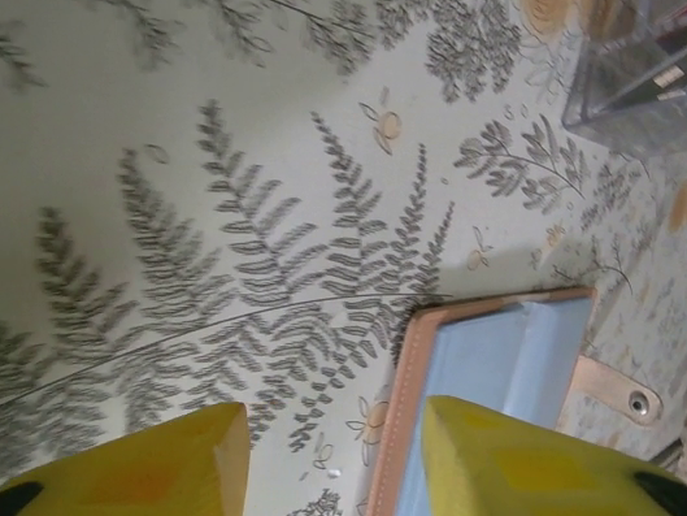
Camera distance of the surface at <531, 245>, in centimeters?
About 22.3 centimeters from the camera.
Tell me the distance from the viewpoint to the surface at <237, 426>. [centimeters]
It's roughly 8.4 centimeters from the lens.
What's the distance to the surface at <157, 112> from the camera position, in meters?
Depth: 0.097 meters.
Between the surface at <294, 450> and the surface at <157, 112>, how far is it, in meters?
Around 0.107 meters, point to point.
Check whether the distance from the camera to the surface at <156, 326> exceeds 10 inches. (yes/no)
no
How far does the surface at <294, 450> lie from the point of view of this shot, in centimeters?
Estimated at 15.5 centimeters.
